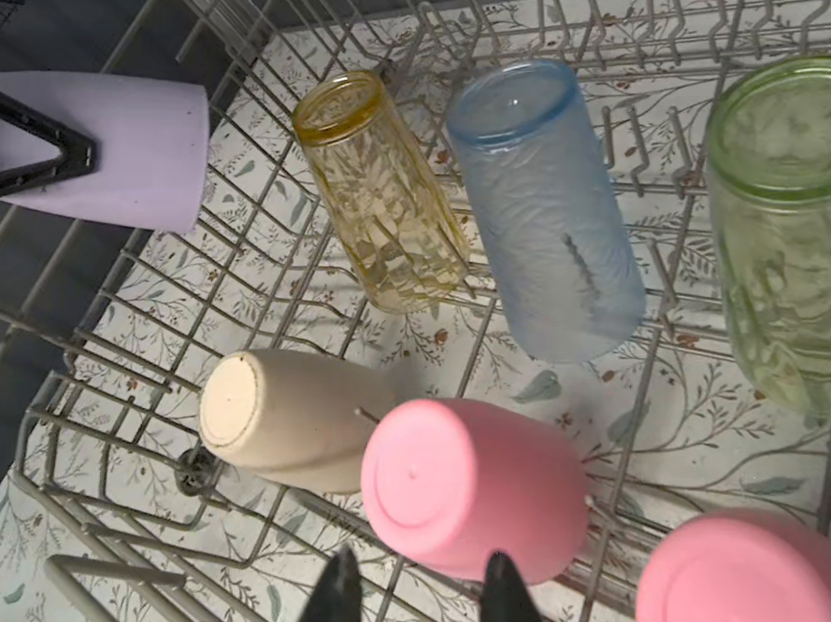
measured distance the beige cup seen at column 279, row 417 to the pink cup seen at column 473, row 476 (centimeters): 12
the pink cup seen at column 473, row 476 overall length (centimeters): 11
